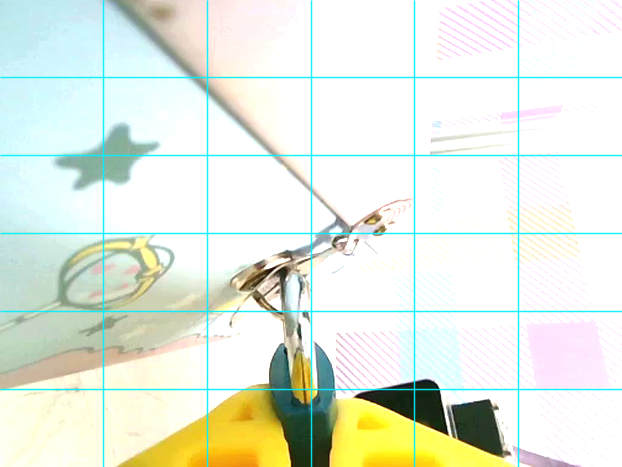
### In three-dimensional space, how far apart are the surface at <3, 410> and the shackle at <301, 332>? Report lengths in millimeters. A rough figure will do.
approx. 109 mm

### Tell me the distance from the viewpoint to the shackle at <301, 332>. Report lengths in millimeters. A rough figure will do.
approx. 78 mm

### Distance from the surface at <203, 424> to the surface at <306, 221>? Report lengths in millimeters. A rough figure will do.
approx. 38 mm

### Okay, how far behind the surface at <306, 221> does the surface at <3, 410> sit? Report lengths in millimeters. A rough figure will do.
approx. 49 mm

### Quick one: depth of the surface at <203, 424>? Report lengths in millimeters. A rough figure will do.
approx. 78 mm

